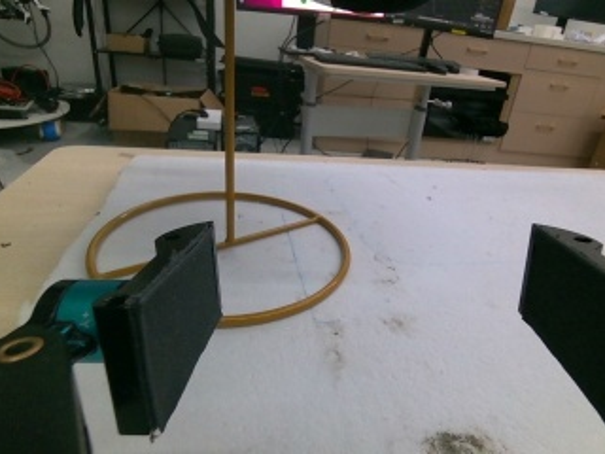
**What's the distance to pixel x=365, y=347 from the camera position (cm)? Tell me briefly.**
Along the camera's viewing axis, pixel x=365, y=347 is 20.1 cm out.

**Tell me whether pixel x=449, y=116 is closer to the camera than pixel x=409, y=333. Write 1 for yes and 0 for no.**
0

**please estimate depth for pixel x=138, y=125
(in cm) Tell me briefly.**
Pixel x=138, y=125 is at a depth of 248.1 cm.

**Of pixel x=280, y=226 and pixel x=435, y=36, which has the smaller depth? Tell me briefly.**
Measured from the camera, the closer of pixel x=280, y=226 and pixel x=435, y=36 is pixel x=280, y=226.

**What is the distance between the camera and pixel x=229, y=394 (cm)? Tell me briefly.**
The depth of pixel x=229, y=394 is 17.2 cm.

